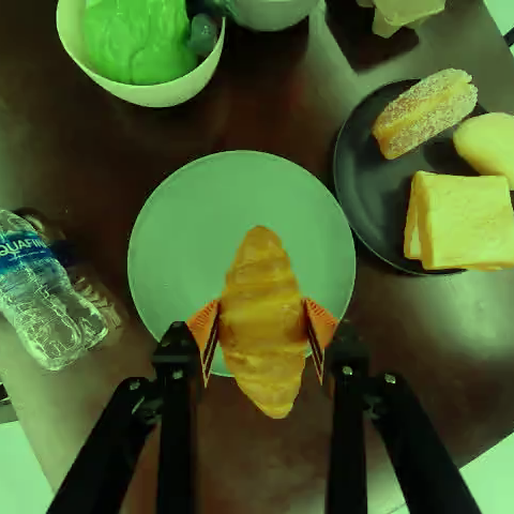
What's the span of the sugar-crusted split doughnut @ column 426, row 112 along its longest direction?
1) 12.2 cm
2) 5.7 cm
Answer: 1
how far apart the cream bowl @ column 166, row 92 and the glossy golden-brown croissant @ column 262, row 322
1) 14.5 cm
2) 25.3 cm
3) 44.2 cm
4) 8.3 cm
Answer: 2
